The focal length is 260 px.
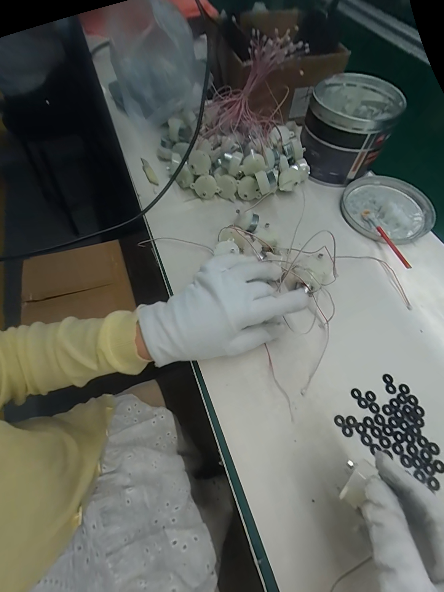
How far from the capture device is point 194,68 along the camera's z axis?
41.5 cm

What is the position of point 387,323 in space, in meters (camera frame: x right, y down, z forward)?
(0.197, 0.033, 0.311)

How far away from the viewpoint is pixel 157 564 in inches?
10.42

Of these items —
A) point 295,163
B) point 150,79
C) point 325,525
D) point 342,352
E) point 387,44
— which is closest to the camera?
point 325,525

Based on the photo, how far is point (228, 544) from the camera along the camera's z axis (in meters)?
0.503

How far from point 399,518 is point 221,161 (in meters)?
0.437

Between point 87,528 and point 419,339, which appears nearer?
point 87,528

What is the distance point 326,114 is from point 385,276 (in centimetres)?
25.1

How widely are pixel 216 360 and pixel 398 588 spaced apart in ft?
0.613

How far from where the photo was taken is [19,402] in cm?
29.4

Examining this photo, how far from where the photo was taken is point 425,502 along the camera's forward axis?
168 mm

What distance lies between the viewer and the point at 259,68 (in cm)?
38.5

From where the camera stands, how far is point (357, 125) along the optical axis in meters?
0.366

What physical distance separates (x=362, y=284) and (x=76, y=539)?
0.379 m

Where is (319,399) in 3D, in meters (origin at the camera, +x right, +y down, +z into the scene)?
(0.101, 0.107, 0.270)

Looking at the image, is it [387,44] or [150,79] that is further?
[387,44]

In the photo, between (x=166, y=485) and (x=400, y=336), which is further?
(x=166, y=485)

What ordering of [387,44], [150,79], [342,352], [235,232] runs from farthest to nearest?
[387,44]
[150,79]
[235,232]
[342,352]

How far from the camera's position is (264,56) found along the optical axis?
0.380 meters

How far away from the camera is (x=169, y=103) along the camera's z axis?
0.396 metres

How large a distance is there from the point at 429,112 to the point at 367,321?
1235 mm

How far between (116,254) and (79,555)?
24.38 inches

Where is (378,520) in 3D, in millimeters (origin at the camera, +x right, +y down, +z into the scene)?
(98, 141, 163)
